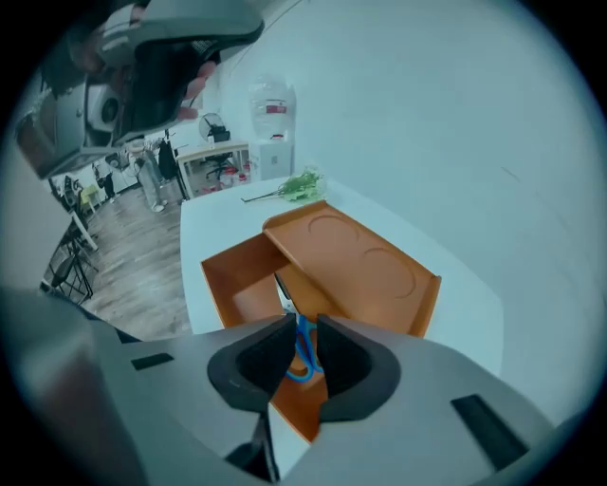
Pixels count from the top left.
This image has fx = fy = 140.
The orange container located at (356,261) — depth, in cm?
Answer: 18.6 centimetres
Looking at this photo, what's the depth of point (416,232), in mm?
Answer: 383 millimetres
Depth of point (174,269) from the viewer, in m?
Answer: 1.015 metres
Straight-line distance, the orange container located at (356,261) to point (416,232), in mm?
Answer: 349 millimetres
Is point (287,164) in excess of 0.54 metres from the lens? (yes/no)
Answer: Yes
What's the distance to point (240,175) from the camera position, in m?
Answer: 1.345 metres
